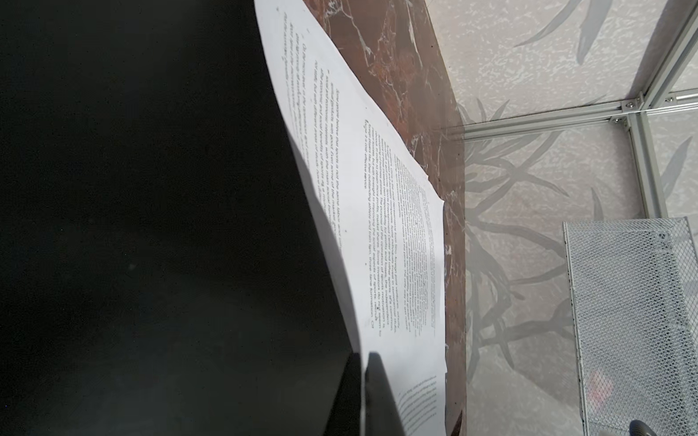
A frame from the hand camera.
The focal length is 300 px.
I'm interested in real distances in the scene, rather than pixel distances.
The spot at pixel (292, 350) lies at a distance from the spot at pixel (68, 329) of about 0.10 m.
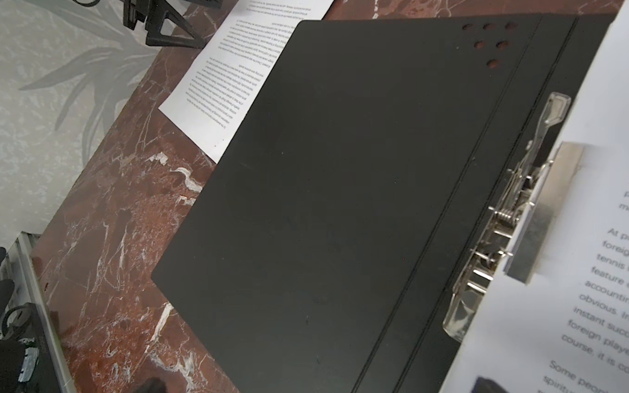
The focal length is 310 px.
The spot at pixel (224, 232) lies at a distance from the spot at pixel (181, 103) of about 0.24 m.
